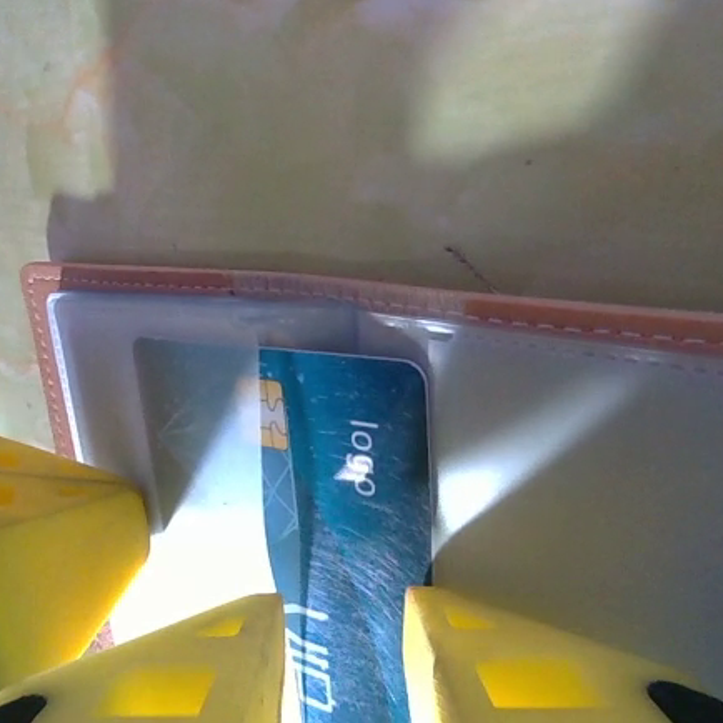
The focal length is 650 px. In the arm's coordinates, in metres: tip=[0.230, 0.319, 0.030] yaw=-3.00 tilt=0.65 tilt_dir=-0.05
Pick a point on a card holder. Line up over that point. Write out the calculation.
Card holder: at (628, 467)
Where the gripper would land: (379, 588)
Offset right in the picture ~ 0.031 m
Offset up in the picture ~ 0.027 m
Picture right, in the arm's axes = (cos(yaw), sin(yaw)) = (cos(-3.00), sin(-3.00)) = (-0.990, -0.141)
Picture up, in the arm's axes = (-sin(yaw), cos(yaw)) = (0.141, -0.990)
Move = offset right * picture right + offset up * picture up = 0.031 * (-0.990, -0.141) + 0.027 * (0.141, -0.990) = (-0.027, -0.031) m
New position = tip + move = (0.230, 0.319) + (-0.027, -0.031) = (0.203, 0.288) m
Distance to move = sqrt((-0.027)**2 + (-0.031)**2) = 0.041 m
Lined up already (within 0.02 m)? 0.041 >= 0.02, so no
